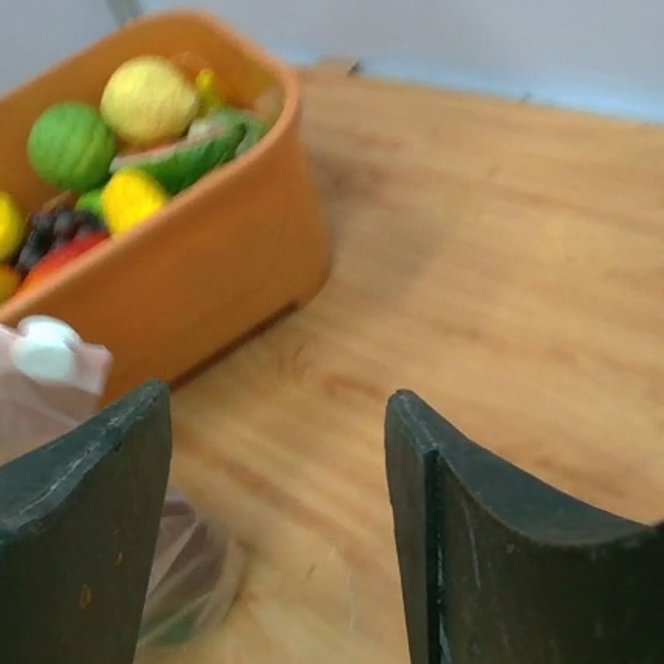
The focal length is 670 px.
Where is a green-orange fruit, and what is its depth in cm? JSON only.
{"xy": [70, 140], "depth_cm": 55.0}
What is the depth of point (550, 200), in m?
0.546
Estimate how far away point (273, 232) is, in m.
0.467
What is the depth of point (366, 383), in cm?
48.6
